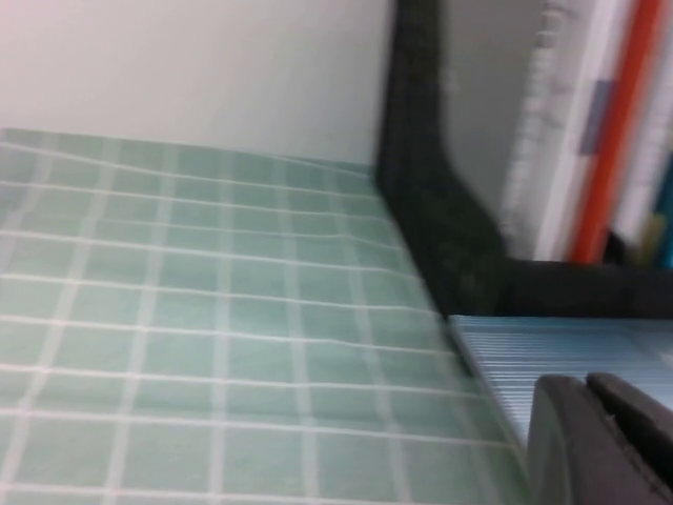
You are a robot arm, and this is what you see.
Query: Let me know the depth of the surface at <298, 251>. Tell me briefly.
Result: 49.5 cm or so.
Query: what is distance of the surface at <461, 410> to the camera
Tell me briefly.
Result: Close to 38.7 cm.
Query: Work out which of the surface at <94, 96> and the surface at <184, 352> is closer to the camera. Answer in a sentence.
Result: I'd say the surface at <184, 352>.
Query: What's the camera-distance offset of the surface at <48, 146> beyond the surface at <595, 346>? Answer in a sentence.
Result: My estimate is 17.9 cm.
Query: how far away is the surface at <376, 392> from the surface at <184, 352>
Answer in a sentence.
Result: The distance is about 11.9 cm.
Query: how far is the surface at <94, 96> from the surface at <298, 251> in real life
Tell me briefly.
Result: About 22.8 cm.
